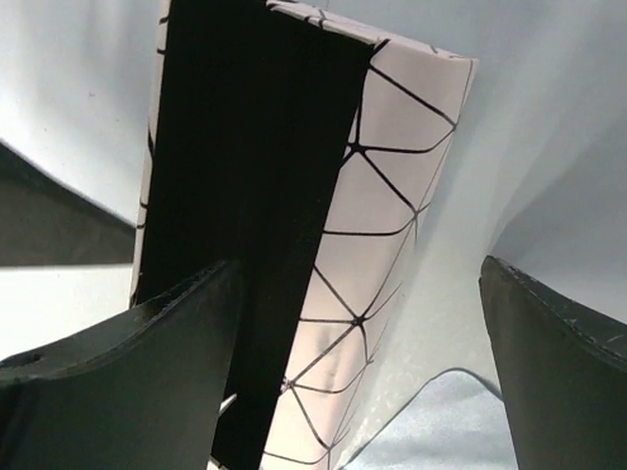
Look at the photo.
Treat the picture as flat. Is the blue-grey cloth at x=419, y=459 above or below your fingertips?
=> below
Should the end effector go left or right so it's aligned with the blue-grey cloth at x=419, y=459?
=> right
